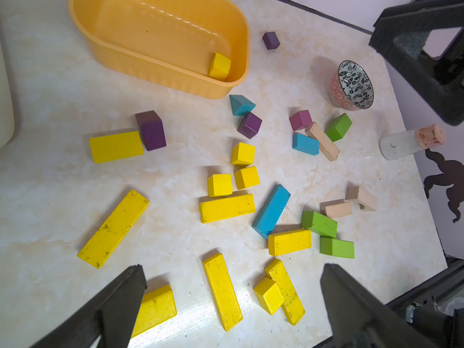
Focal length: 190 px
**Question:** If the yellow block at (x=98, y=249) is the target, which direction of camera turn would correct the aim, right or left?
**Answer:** left

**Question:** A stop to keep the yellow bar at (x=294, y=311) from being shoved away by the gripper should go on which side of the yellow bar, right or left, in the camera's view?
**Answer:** right

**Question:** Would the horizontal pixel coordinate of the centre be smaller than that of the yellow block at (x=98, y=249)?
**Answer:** no

